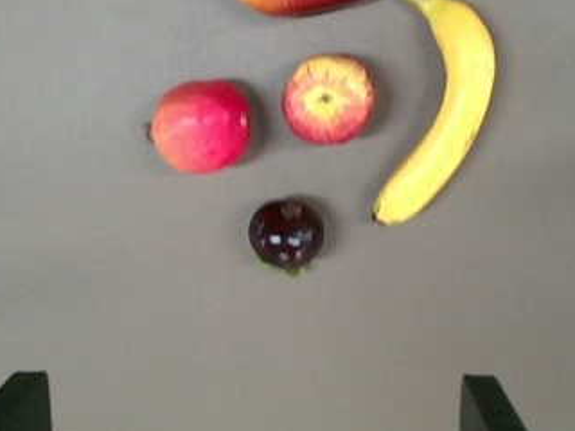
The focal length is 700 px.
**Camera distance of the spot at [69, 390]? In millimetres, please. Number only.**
693

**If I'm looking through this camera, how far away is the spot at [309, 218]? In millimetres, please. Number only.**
564

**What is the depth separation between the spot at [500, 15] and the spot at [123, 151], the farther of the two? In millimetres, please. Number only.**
88

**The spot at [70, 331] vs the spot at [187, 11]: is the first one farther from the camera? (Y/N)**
Y

